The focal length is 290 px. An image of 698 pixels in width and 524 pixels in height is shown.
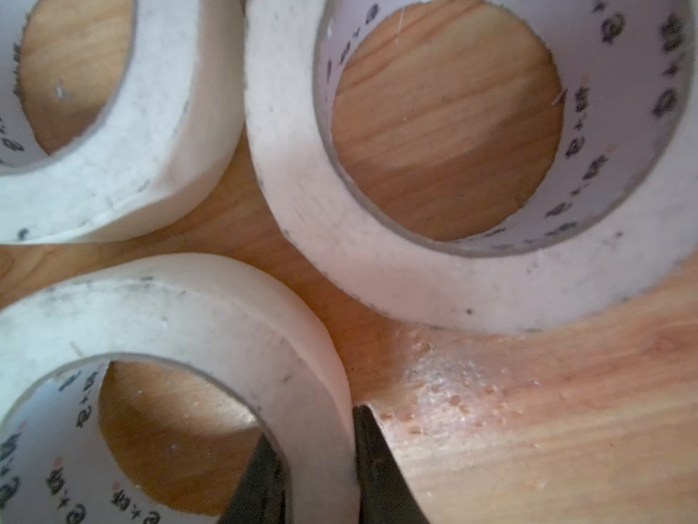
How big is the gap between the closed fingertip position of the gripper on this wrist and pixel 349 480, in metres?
0.026

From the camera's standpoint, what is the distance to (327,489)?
0.231 feet

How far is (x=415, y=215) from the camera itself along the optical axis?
109mm

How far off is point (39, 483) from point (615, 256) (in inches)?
6.70

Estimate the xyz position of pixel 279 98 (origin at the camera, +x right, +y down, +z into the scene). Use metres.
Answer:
(-0.017, -0.038, 0.071)

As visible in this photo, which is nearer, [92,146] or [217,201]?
[92,146]

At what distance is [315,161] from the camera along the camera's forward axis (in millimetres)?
72

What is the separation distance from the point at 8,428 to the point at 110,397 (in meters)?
0.050

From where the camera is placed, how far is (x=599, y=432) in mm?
117

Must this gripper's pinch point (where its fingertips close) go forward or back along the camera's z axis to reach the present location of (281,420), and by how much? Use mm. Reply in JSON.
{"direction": "back", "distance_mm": 30}

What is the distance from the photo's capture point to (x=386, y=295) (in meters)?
0.075

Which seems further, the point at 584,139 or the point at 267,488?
the point at 584,139

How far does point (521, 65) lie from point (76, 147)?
0.140 meters

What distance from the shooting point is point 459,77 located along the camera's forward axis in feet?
0.341

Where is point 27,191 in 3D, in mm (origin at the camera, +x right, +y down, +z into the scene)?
(-91, -19, 74)

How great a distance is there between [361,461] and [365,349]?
44 millimetres

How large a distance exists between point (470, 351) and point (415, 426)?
34mm

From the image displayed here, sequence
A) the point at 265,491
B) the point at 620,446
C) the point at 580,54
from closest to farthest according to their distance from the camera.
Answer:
the point at 265,491 → the point at 580,54 → the point at 620,446

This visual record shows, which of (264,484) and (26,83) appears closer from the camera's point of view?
(264,484)

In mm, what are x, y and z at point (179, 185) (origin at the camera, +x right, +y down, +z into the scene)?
(-54, -22, 87)

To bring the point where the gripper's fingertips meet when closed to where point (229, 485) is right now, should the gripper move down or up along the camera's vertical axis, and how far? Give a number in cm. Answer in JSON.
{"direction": "down", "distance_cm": 3.9}

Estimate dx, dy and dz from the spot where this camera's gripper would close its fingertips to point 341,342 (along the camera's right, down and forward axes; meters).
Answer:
(0.006, -0.020, 0.018)

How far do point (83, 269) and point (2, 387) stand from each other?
58 millimetres

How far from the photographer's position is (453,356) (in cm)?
11.4

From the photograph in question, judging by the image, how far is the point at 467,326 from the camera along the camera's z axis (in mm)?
75

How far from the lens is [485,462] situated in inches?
4.66

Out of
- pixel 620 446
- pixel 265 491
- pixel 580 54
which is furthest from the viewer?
pixel 620 446
